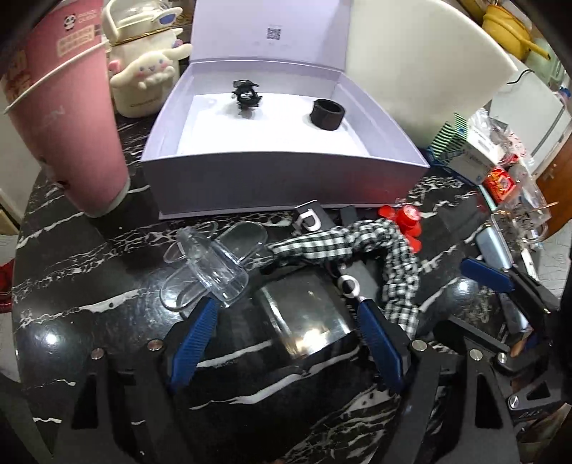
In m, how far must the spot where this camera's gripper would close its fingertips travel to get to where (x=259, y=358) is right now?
0.041

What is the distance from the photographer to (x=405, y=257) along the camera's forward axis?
12.1 cm

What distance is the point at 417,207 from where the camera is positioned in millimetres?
211

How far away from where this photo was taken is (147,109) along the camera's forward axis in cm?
19.9

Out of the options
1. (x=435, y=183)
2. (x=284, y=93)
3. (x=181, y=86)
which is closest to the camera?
(x=181, y=86)

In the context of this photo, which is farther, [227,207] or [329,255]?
[227,207]

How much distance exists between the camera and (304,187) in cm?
15.6

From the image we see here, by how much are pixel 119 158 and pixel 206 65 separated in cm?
18.8

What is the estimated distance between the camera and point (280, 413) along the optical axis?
0.339ft

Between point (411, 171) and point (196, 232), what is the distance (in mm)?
174

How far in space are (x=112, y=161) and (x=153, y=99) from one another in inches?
5.36

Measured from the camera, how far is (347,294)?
0.414 feet

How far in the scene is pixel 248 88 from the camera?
0.210m

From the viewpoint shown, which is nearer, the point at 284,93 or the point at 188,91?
the point at 188,91

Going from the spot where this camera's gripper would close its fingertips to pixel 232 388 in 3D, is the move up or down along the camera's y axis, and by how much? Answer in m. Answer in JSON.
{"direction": "down", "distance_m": 0.053}

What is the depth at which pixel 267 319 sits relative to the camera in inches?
4.06

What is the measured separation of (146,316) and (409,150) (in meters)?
0.257

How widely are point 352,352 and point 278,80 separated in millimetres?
337

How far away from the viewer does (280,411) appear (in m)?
0.104

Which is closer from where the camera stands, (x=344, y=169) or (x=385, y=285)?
(x=385, y=285)

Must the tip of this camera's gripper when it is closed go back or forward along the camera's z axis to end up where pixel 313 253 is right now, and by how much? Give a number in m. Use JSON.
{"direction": "back", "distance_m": 0.024}

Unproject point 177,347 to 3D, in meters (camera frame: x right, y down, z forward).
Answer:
(-0.041, 0.041, 0.070)

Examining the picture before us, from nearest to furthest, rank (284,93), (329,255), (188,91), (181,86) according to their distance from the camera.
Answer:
(329,255) → (181,86) → (188,91) → (284,93)

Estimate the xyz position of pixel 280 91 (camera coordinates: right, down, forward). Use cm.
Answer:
(-0.7, -22.5, 27.1)

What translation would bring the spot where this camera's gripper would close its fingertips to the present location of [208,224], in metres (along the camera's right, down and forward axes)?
(-0.057, -0.048, 0.027)

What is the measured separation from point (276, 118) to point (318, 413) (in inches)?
11.46

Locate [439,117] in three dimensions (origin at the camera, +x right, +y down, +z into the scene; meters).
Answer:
(0.232, -0.187, 0.228)
